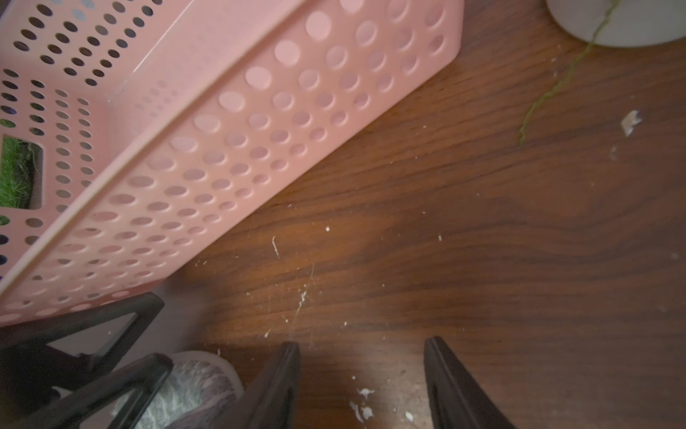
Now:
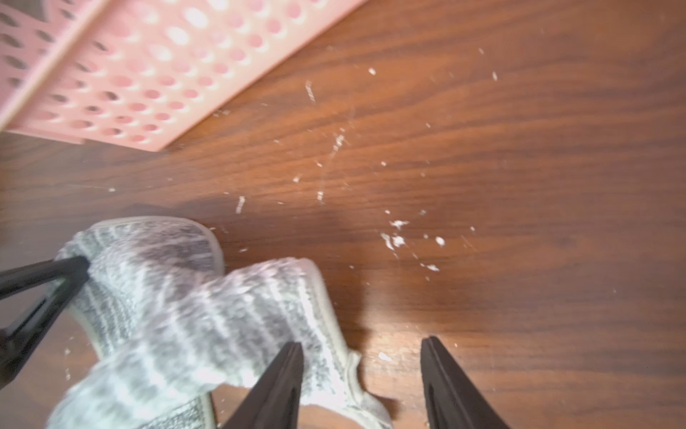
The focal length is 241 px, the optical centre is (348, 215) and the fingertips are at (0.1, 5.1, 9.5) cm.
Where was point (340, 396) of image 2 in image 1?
out of view
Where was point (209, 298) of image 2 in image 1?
out of view
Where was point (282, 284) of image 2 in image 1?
out of view
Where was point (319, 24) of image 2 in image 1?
[282, 183]
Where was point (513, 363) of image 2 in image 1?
out of view
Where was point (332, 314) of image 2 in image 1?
out of view
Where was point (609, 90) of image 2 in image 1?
[555, 256]
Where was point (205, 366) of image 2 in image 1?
out of view
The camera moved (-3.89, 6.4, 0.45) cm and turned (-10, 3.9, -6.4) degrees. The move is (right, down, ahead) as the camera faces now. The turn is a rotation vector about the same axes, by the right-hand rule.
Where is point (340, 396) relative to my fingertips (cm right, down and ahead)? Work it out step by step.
In image 1: out of view, so can't triangulate
Estimated depth ≈ 13.5 cm
Right of the camera ≈ -0.5 cm
Down from the camera ≈ 9.5 cm
From the fingertips = (right, down, depth) − fingertips = (-0.5, 9.5, 13.5) − (0.1, 5.1, 9.5) = (-0.6, 4.4, 4.0) cm
Between the fingers? no
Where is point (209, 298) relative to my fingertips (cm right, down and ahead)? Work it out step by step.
In image 1: out of view, so can't triangulate
Estimated depth ≈ 12.9 cm
Right of the camera ≈ -7.5 cm
Down from the camera ≈ 4.2 cm
From the fingertips = (right, down, depth) − fingertips = (-7.5, 4.2, 12.9) − (0.1, 5.1, 9.5) = (-7.6, -0.9, 3.4) cm
Between the fingers? no
